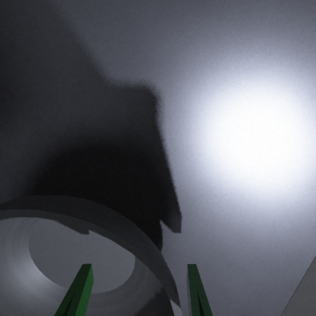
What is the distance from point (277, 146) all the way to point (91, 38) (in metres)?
0.080

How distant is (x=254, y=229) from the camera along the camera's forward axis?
0.439 feet

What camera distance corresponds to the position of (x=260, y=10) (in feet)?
0.316

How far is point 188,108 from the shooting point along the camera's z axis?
0.113 metres

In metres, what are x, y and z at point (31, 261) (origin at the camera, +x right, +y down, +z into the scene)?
(-0.062, 0.051, 0.150)

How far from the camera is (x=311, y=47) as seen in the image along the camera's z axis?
0.326 ft

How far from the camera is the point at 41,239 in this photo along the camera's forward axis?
14.3 centimetres

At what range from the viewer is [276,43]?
10.0cm

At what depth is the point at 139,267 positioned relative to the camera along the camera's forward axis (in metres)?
0.142

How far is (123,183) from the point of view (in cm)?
13.0

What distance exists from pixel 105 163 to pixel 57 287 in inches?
3.02

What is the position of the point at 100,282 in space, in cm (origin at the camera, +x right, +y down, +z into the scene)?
(-2.9, 6.3, 15.2)

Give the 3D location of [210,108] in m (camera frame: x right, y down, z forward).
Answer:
(0.020, -0.019, 0.112)

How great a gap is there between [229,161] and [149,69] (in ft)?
0.158

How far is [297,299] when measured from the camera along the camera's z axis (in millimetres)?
1274

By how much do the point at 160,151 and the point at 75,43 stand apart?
51mm
